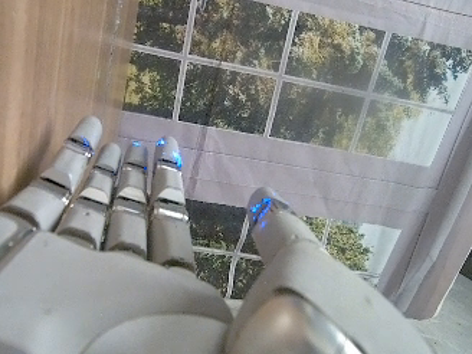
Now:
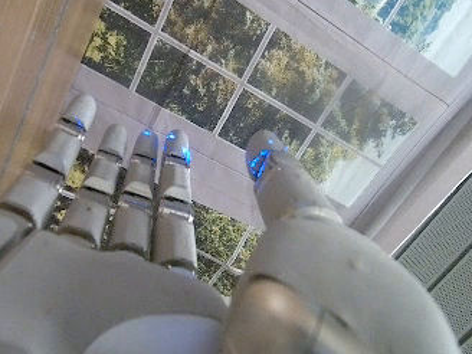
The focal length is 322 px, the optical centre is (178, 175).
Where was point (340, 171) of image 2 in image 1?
[408, 132]
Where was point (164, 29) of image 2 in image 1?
[192, 52]
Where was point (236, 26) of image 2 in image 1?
[260, 24]
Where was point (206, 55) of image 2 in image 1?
[238, 62]
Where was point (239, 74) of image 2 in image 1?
[275, 68]
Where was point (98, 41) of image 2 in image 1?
[133, 84]
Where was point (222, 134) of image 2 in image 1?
[273, 133]
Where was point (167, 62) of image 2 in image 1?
[202, 81]
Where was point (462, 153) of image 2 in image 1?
out of view
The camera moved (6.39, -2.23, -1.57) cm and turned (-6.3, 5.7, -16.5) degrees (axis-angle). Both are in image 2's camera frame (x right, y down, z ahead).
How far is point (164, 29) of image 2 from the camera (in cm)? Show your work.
Same point in image 1: (192, 52)
Lens distortion: small, but non-square pixels can throw off triangulation
Depth by eye: about 61.1 cm
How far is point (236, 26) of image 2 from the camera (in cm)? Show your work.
Same point in image 1: (260, 24)
Lens distortion: small, but non-square pixels can throw off triangulation
Depth by eye: about 61.7 cm
